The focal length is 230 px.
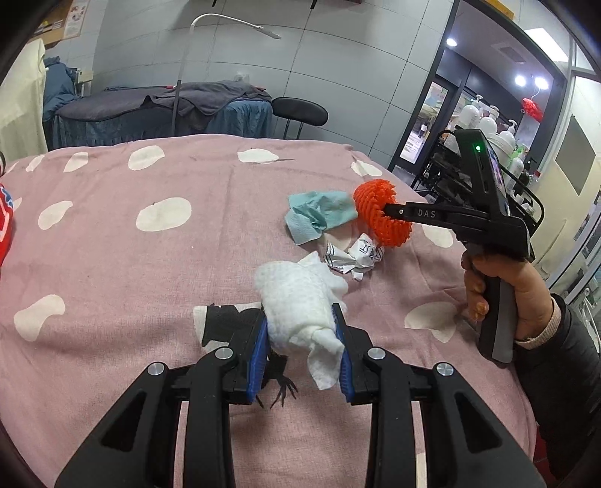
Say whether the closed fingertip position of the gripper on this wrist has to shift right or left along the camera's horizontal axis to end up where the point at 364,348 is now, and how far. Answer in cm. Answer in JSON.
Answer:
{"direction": "right", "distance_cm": 2.5}

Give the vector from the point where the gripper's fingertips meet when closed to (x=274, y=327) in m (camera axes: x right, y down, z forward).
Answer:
(-0.012, -0.001, -0.031)

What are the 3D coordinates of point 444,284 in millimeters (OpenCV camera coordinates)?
(191, 44, 266)

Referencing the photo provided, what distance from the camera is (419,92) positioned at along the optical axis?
0.93 m

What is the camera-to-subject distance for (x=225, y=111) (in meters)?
0.71

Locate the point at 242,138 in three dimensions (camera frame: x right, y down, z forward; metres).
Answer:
(-0.118, -0.225, 0.409)

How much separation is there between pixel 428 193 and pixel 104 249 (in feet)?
3.08

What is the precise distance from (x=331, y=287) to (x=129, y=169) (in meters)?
0.37

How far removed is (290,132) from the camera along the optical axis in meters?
1.20

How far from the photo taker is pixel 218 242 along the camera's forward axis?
0.691 ft

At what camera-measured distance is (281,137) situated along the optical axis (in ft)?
4.06

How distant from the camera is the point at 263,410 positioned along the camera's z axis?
0.371 ft

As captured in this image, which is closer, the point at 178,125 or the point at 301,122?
the point at 178,125

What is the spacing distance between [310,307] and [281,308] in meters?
0.01

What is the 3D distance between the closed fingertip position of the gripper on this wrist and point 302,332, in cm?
3.7

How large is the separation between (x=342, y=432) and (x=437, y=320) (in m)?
0.16

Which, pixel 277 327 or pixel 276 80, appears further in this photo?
pixel 276 80

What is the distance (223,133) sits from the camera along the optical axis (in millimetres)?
769

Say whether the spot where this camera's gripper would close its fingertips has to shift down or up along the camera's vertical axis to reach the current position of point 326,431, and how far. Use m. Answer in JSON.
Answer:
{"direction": "down", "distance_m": 0.073}

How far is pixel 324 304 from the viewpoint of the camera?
109 mm

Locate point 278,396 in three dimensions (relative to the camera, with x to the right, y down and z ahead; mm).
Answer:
(-15, 88, 121)

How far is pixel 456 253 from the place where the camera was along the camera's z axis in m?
0.30

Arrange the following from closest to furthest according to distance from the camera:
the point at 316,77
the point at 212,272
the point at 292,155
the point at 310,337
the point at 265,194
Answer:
the point at 310,337 → the point at 212,272 → the point at 265,194 → the point at 292,155 → the point at 316,77

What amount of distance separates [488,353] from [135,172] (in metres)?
0.51

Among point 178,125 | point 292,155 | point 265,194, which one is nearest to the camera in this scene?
point 265,194

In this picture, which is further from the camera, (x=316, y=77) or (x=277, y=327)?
(x=316, y=77)

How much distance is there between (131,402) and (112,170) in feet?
1.30
